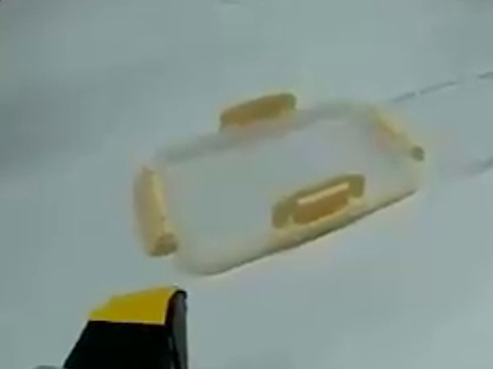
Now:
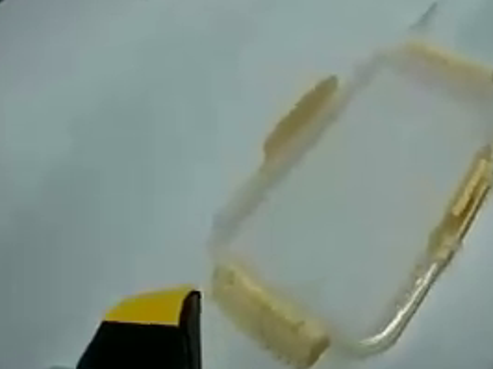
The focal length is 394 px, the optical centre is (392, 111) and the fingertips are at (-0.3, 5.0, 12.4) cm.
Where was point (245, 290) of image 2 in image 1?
[152, 192]
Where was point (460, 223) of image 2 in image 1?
[307, 219]
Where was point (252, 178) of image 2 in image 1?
[204, 137]
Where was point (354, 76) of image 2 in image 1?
[314, 108]
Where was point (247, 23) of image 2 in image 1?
[279, 50]
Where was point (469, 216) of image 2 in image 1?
[322, 223]
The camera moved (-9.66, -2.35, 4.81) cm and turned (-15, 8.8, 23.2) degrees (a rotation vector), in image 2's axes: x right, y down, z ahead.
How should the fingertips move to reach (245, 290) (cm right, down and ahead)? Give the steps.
Same point in image 1: (152, 192)
Lens distortion: too large to triangulate
Estimated depth ≈ 17.0 cm
Right of the camera ≈ -7.3 cm
Down from the camera ≈ 8.8 cm
From the fingertips = (right, down, depth) − fingertips = (-7.3, 8.8, 17.0) − (-0.3, 5.0, 12.4) = (-7.0, 3.8, 4.6) cm
Between the fingers? no
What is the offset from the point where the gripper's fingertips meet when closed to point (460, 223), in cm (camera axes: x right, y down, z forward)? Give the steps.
Same point in image 1: (307, 219)
Lens distortion: small
With the camera's turn undone = (307, 219) rotated by (15, -8.8, -23.2) degrees = (277, 154)
Disparity in x = 277 − 460 = -183 px
Pixels from centre = 277 − 392 = -115 px
Depth = (focal length × move right − pixels from centre × move ahead) ÷ disparity = (394 × (-9.66) − (-115) × 4.81) ÷ (-183) = (-3806.04 − (-553.15)) ÷ (-183) = -3252.89 ÷ (-183) = 17.8 cm
Right of the camera ≈ 3.2 cm
Down from the camera ≈ 5.3 cm
From the fingertips = (right, down, depth) − fingertips = (3.2, 5.3, 17.8) − (-0.3, 5.0, 12.4) = (3.5, 0.3, 5.4) cm
Between the fingers? no
